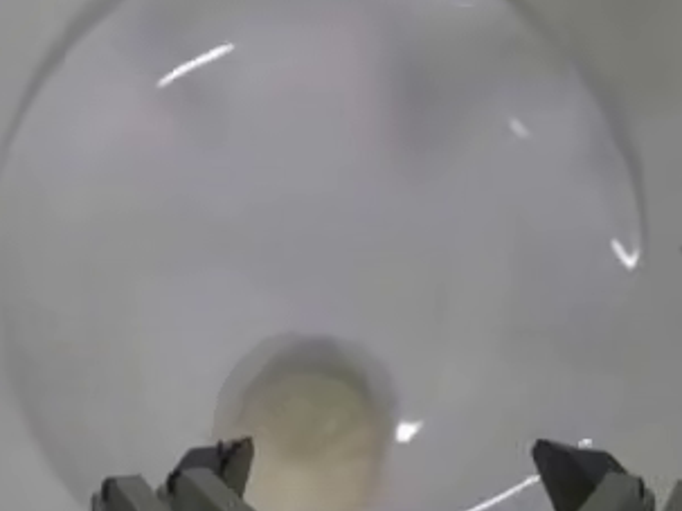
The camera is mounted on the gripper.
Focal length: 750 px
From the camera's viewpoint, the closer of pixel (671, 410) and pixel (289, 462) is pixel (289, 462).
The actual distance between pixel (221, 334) and pixel (671, 410) is close to 24 cm.
Pixel (361, 70) sits 37 cm from the camera.
From the lens, pixel (221, 334) is about 37 cm away.
From where the picture was taken, pixel (629, 201) is about 37 cm away.
The camera is separated from pixel (311, 401) by 35 cm.
Measured in 3D, the distance from pixel (289, 462) to pixel (311, 401) is 3 cm.
